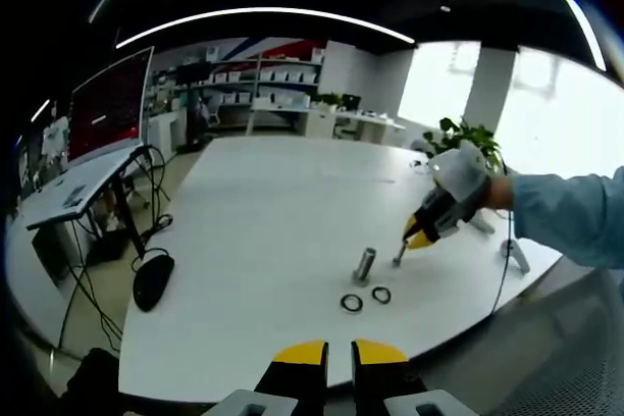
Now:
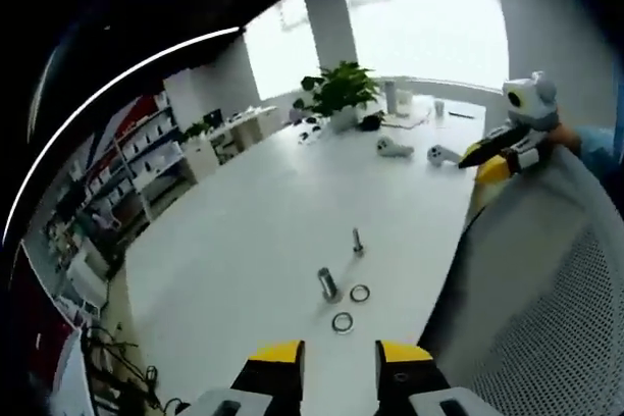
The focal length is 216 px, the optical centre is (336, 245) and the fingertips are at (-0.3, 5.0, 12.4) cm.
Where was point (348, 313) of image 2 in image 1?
[361, 300]
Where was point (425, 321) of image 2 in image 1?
[423, 350]
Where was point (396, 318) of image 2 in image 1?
[400, 331]
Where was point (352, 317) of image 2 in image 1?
[362, 305]
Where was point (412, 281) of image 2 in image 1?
[428, 317]
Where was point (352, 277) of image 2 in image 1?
[382, 277]
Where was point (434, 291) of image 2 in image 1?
[441, 337]
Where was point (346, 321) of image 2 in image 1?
[355, 304]
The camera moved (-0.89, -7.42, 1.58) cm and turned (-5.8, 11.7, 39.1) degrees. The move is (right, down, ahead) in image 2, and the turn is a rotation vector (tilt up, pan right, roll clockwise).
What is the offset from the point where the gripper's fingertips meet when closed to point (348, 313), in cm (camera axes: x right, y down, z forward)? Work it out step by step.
In image 1: (361, 300)
Lens distortion: small
With the camera's turn undone = (361, 300) rotated by (5.8, -11.7, -39.1) degrees = (341, 265)
Shift in y = 265 - 313 = -48 px
Pixels from centre = 265 - 245 = 20 px
Depth = (focal length · move down - pixels from centre · move ahead) / shift = (216 · (-7.42) - 20 · 1.58) / (-48) = (-1602.72 - 31.6) / (-48) = -1634.32 / (-48) = 34.0 cm
Right of the camera ≈ 1.9 cm
Down from the camera ≈ 11.1 cm
From the fingertips = (right, down, depth) - fingertips = (1.9, 11.1, 34.0) - (-0.3, 5.0, 12.4) = (2.2, 6.1, 21.6) cm
If I closed now, would that point be between the fingertips? no
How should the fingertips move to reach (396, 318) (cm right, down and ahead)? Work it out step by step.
In image 1: (400, 331)
Lens distortion: small
With the camera's turn undone = (400, 331) rotated by (5.8, -11.7, -39.1) degrees = (386, 264)
Shift in y = 264 - 318 = -54 px
Pixels from centre = 264 - 245 = 19 px
Depth = (focal length · move down - pixels from centre · move ahead) / shift = (216 · (-7.42) - 19 · 1.58) / (-54) = (-1602.72 - 30.02) / (-54) = -1632.74 / (-54) = 30.2 cm
Right of the camera ≈ 8.9 cm
Down from the camera ≈ 11.0 cm
From the fingertips = (right, down, depth) - fingertips = (8.9, 11.0, 30.2) - (-0.3, 5.0, 12.4) = (9.2, 6.0, 17.8) cm
If I closed now, would that point be between the fingertips? no
